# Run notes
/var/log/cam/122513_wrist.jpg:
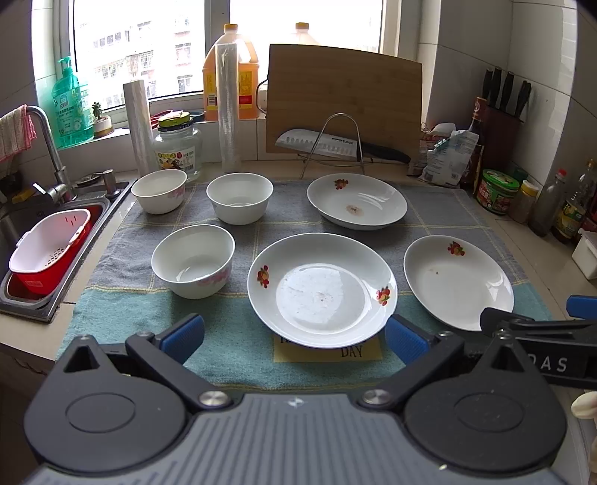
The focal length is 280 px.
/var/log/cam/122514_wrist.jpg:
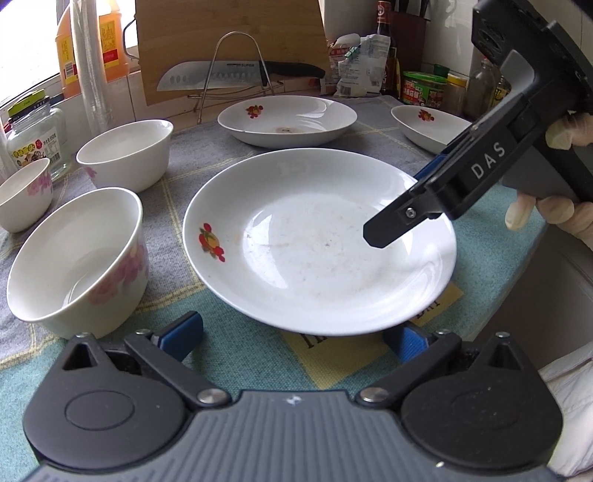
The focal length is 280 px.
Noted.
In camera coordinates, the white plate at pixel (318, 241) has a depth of 0.185 m.
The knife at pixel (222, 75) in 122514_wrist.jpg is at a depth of 0.370 m.
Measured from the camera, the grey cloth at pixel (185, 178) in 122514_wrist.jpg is 0.265 m away.
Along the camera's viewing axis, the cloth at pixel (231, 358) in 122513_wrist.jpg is 0.272 m out.
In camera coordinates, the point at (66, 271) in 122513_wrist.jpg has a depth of 0.352 m.
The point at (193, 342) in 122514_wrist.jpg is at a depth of 0.124 m.
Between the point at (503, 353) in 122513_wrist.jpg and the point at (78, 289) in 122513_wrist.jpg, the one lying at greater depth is the point at (78, 289) in 122513_wrist.jpg.
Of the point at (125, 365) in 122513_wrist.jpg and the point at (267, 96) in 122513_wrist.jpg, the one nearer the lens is the point at (125, 365) in 122513_wrist.jpg.
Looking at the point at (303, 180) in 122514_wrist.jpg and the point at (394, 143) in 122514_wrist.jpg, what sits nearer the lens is the point at (303, 180) in 122514_wrist.jpg.
